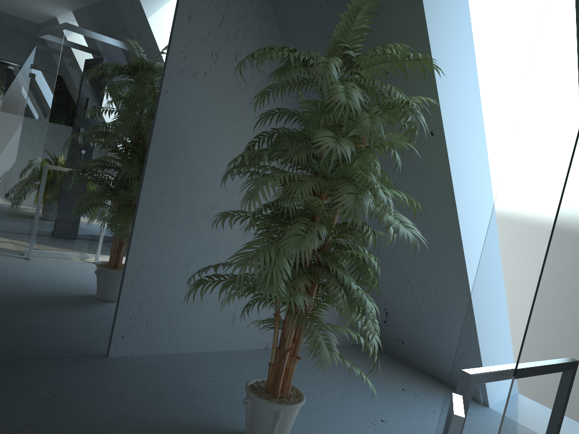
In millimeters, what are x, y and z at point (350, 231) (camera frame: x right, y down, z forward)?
(286, 66, 2439)

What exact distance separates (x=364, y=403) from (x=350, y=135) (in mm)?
1691

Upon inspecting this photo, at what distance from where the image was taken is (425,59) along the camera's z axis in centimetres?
210

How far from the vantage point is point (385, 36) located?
2622mm

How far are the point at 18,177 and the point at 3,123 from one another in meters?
0.26

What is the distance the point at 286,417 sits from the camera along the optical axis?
2.30m

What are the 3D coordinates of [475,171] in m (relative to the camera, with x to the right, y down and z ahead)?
(1.03, -0.25, 2.88)

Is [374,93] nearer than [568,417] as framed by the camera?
No

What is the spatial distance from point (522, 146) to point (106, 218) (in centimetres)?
253

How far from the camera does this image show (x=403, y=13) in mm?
2473

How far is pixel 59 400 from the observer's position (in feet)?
7.84

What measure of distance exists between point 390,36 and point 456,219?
3.44 feet

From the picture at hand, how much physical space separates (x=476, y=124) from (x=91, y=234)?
7.04 ft

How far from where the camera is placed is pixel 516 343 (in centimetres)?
65

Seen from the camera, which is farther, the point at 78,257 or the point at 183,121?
the point at 183,121

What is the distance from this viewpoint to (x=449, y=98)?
262cm

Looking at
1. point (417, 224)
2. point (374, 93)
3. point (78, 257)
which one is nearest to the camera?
point (374, 93)

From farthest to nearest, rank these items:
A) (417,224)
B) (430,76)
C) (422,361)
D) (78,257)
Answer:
(422,361)
(417,224)
(78,257)
(430,76)

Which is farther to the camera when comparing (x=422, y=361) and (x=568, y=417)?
(x=422, y=361)

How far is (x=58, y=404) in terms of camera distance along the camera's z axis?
2350 mm

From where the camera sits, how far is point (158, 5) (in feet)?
9.08

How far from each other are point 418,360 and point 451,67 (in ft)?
7.45

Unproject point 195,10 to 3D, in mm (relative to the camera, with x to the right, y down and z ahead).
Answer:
(-521, -1143, 2883)
